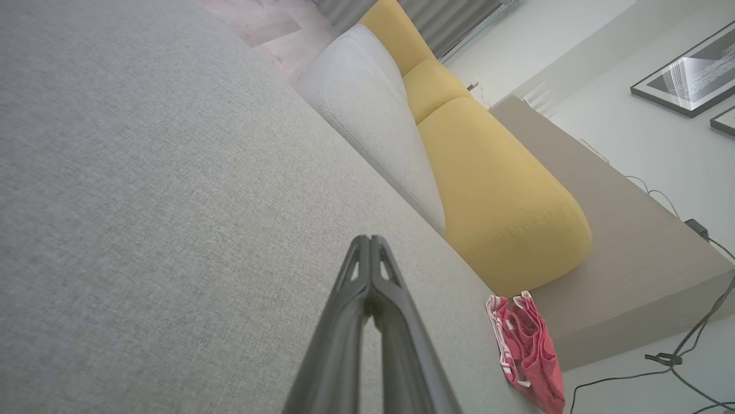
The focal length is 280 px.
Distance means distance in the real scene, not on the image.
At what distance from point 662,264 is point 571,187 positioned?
0.439 m

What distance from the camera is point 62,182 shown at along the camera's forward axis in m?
0.139

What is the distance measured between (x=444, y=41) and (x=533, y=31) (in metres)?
1.443

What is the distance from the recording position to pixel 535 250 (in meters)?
0.809

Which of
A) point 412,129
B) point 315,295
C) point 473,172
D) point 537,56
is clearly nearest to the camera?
point 315,295

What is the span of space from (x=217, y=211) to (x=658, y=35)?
2.576m

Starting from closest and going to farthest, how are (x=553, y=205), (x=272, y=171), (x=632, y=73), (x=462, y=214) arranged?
(x=272, y=171)
(x=553, y=205)
(x=462, y=214)
(x=632, y=73)

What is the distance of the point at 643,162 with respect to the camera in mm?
1222

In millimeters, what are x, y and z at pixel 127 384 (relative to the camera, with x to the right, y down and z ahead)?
(-115, 79, 127)

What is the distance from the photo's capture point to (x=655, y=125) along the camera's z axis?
1.286 metres

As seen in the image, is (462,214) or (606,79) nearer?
(462,214)

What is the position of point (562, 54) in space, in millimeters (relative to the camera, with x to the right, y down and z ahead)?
(1199, -1014, 1674)

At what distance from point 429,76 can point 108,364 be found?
2.402 meters

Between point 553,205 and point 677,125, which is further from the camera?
point 677,125

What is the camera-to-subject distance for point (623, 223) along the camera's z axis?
0.876 m

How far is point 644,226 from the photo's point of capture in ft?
2.713

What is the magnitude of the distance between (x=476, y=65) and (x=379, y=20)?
3.177ft

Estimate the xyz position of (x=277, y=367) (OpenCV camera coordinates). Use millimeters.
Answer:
(-59, 97, 182)

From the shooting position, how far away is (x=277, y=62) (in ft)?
4.564

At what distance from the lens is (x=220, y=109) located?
26.0 cm

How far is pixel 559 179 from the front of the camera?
116.2 centimetres

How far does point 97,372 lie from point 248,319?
0.250 feet

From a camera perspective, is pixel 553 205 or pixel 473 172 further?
pixel 473 172
